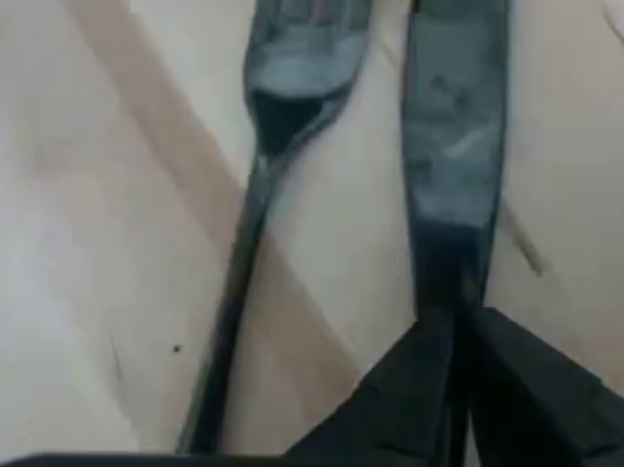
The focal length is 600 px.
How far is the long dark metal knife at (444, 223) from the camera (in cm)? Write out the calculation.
Actual size: about 1.7 cm
Endpoints: (409, 223), (494, 225)
Size in pixels = sqrt((494 - 409)^2 + (225 - 223)^2) = 85 px
Depth = focal length * actual size / size in pixels = 600 * 1.7 / 85 = 12.0 cm
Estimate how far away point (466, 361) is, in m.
0.10
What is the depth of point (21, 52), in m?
0.13
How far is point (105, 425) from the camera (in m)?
0.12
